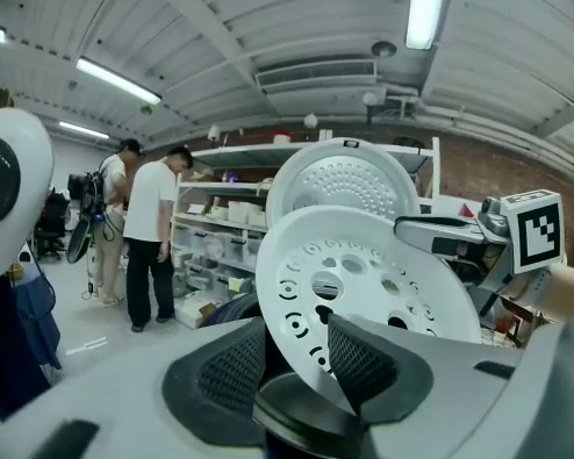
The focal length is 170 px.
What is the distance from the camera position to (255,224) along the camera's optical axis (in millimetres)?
1670

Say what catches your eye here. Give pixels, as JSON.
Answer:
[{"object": "dark inner pot", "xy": [302, 415]}]

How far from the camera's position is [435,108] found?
124.8cm

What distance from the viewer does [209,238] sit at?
1836 millimetres

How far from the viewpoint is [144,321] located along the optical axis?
129.8 cm

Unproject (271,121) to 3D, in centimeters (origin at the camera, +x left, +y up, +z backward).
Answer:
(23.0, 153.3, -226.4)

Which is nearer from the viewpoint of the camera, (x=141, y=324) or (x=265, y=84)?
(x=141, y=324)

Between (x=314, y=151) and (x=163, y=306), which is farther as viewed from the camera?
(x=163, y=306)

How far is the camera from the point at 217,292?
5.799 ft

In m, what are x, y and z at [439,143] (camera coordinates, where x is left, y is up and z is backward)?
(-1.835, 1.053, -1.581)

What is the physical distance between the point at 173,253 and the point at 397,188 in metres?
2.586

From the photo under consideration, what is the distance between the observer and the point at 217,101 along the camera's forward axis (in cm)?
236.5

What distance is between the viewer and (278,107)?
6.463ft

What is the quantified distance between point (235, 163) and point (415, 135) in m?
2.366

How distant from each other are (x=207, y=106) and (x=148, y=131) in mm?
2267

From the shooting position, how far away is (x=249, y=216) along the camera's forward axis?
1.685 metres

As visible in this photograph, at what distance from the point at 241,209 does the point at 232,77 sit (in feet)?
5.854

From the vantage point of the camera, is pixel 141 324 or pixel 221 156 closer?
pixel 141 324
